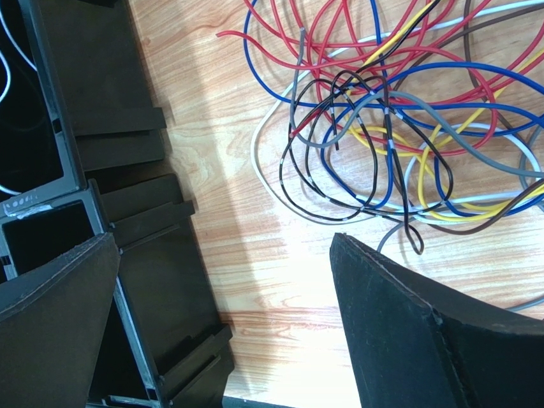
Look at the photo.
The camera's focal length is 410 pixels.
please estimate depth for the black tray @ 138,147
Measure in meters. 0.246
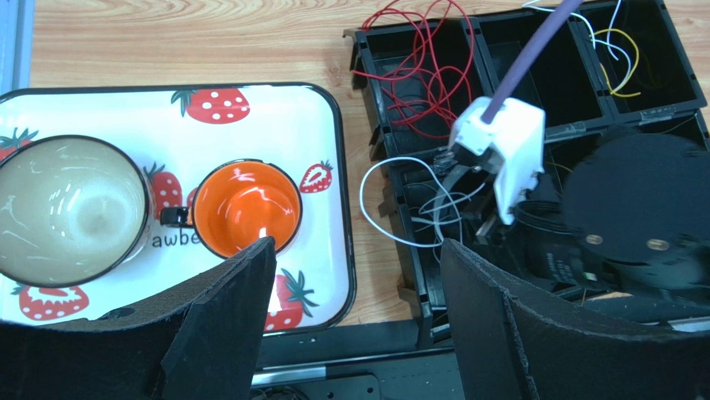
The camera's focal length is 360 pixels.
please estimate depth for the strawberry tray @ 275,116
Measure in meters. 0.402
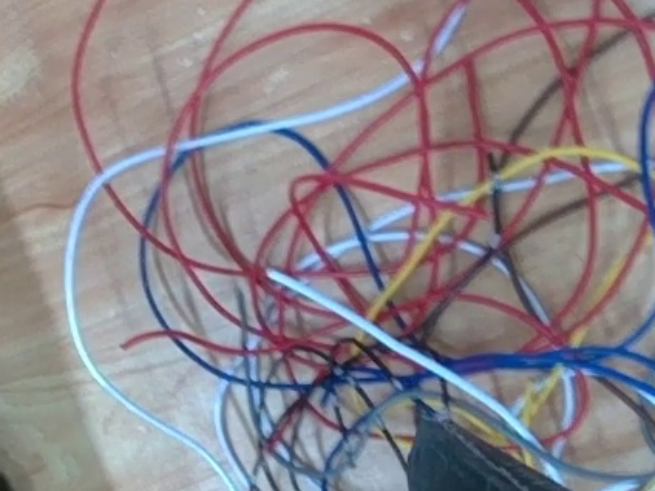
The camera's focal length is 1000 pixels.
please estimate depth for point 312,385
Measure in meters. 0.297
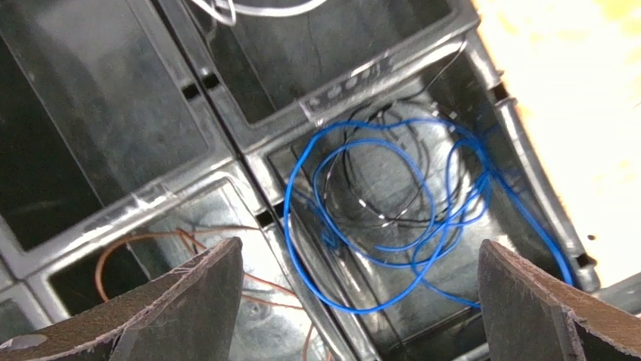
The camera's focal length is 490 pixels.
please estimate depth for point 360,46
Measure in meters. 0.287
